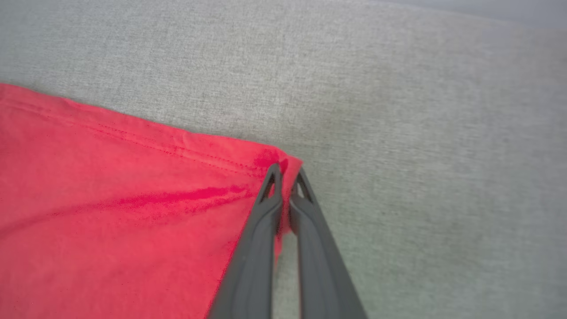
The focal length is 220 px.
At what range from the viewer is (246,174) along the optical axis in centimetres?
13.3

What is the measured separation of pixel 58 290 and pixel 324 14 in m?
0.249

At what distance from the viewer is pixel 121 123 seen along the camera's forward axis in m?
0.141

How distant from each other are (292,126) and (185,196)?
0.258 ft

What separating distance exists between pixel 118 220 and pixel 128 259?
24mm

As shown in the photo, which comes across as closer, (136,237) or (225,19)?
(136,237)

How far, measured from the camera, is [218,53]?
5.81 inches

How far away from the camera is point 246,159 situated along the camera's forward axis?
0.432 ft

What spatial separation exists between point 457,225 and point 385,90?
0.093 meters

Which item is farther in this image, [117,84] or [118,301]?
[117,84]

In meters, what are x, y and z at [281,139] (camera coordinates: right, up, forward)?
(-0.001, 0.011, 0.136)

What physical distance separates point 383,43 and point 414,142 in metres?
0.070

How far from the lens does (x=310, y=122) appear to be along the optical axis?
13.7cm

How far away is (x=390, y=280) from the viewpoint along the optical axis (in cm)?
12.5

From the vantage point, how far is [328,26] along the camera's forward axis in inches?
5.84

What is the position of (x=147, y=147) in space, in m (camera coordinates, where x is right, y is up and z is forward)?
(-0.088, 0.006, 0.140)

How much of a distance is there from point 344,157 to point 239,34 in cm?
11.0

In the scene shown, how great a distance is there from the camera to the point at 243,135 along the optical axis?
138 mm

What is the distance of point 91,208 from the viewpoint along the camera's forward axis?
13.1 centimetres

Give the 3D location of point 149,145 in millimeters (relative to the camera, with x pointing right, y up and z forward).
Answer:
(-86, 8, 139)

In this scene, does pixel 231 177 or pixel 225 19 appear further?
pixel 225 19
